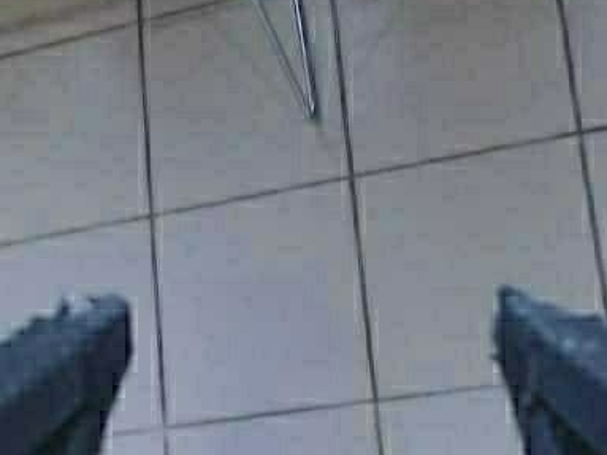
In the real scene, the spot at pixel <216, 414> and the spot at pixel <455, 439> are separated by 0.31 metres, point to point.
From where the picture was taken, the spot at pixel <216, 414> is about 1.33 metres away.
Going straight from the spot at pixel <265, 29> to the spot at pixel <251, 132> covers 0.14 metres.
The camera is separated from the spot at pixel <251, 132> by 1.39 metres.
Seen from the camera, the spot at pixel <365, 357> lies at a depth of 1.29 metres.
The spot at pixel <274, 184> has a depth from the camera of 1.37 metres.
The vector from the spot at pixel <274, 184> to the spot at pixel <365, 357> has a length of 0.26 metres.
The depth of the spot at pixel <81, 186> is 1.44 metres.
